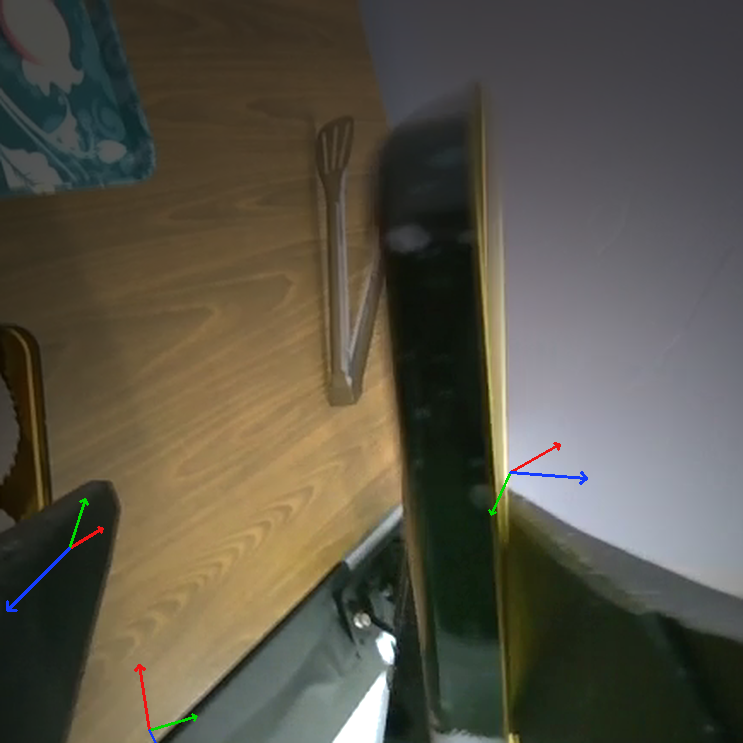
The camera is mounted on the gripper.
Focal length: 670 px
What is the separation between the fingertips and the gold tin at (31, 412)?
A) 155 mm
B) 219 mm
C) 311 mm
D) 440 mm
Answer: B)
